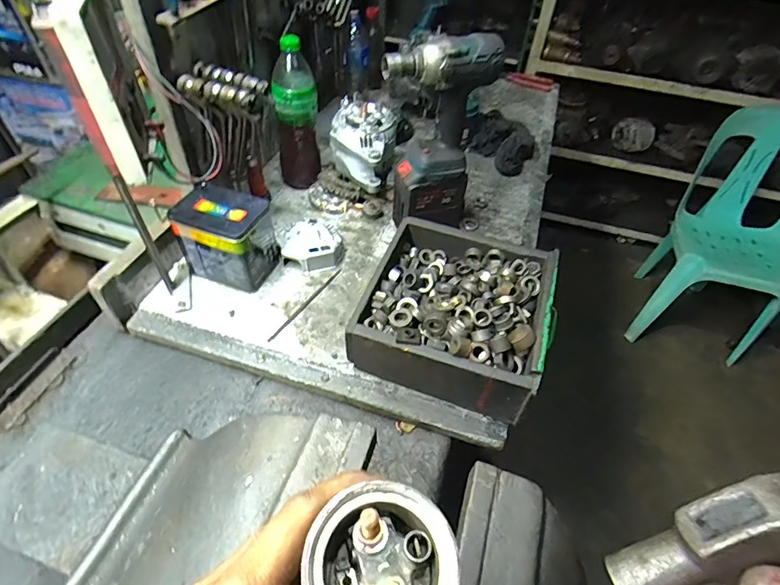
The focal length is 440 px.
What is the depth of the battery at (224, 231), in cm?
70.0
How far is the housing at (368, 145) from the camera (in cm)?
85.5
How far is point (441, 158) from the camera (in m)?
0.67
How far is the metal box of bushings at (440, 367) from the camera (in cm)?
64.4
